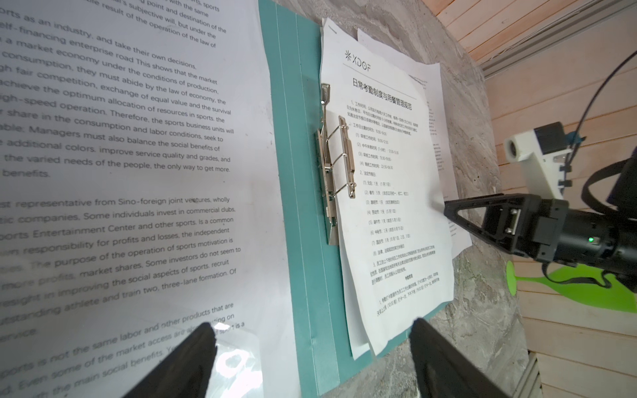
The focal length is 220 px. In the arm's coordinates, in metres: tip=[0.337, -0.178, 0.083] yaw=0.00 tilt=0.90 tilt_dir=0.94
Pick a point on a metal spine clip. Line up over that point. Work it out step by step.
Metal spine clip: at (328, 187)
Going straight down, the gripper lands at: (248, 305)
Error right in the picture ≈ 0.066 m
Error up in the picture ≈ 0.086 m
Picture right, in the arm's axes = (cos(yaw), sin(yaw)) = (cos(0.00), sin(0.00)) = (1.000, 0.000)
Picture up, in the arm's axes = (-sin(yaw), cos(yaw)) = (0.000, 1.000)
Move = error right × picture right + error up × picture up = 0.066 × (1.000, 0.000) + 0.086 × (0.000, 1.000) = (0.066, 0.086) m
Target = tip + move = (0.337, -0.178) + (0.066, 0.086) = (0.403, -0.092) m
Distance to move = √(0.066² + 0.086²) = 0.108 m
Already lined up (within 0.02 m)? 0.108 ≥ 0.02, so no
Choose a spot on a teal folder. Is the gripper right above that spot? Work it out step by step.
Teal folder: at (328, 365)
Going straight down, the gripper lands at: (248, 305)
Error right in the picture ≈ 0.071 m
Error up in the picture ≈ -0.051 m
Picture right, in the arm's axes = (cos(yaw), sin(yaw)) = (cos(0.00), sin(0.00)) = (1.000, 0.000)
Picture up, in the arm's axes = (-sin(yaw), cos(yaw)) = (0.000, 1.000)
Move = error right × picture right + error up × picture up = 0.071 × (1.000, 0.000) + (-0.051) × (0.000, 1.000) = (0.071, -0.051) m
Target = tip + move = (0.337, -0.178) + (0.071, -0.051) = (0.408, -0.229) m
Distance to move = √(0.071² + (-0.051)²) = 0.087 m
Lined up (within 0.02 m)? 0.087 ≥ 0.02, so no
